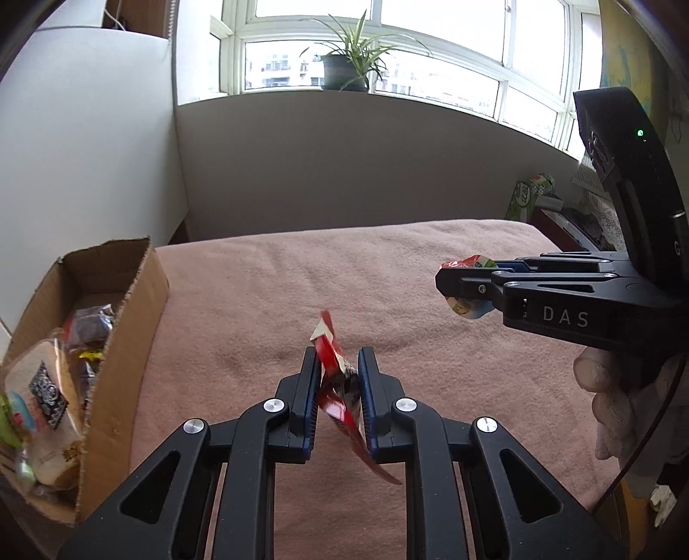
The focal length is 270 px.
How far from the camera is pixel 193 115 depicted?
49.1 centimetres

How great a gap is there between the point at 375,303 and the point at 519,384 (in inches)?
6.23

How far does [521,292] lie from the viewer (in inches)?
3.36

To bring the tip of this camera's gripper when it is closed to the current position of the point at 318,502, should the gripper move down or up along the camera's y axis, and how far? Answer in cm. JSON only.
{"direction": "down", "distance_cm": 9.8}

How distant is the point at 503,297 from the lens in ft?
0.319

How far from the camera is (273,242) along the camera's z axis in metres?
0.312

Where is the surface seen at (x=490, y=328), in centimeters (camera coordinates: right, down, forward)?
(15.0, 4.1, 23.3)

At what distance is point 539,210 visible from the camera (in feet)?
2.261

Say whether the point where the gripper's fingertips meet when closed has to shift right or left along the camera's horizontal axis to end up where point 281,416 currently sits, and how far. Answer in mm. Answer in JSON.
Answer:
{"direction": "left", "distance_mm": 17}

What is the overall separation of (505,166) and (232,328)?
3.087 ft

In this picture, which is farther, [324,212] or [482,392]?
[324,212]

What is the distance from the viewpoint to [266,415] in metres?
0.069

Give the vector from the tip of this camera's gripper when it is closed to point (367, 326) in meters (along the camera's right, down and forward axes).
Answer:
(0.025, -0.001, 0.098)

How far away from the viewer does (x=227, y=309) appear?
0.232 meters

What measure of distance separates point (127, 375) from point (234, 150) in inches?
24.38

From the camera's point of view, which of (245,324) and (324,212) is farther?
(324,212)

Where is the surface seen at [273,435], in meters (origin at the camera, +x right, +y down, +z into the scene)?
(-0.019, 0.042, 0.065)

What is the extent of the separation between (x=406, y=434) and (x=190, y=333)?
20.8 centimetres

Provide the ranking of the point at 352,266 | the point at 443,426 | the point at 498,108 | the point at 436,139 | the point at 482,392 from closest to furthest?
1. the point at 443,426
2. the point at 482,392
3. the point at 352,266
4. the point at 436,139
5. the point at 498,108

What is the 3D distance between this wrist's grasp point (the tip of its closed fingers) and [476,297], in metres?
0.085

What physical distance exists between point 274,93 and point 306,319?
23.03 inches

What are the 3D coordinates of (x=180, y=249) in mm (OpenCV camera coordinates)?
(-206, -49, 297)

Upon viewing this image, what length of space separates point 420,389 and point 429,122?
70.2 cm

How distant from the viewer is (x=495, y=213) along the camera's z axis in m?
0.837

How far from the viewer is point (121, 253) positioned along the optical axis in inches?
8.06

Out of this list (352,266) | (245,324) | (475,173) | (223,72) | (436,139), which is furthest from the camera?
(223,72)

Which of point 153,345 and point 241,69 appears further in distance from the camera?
point 241,69
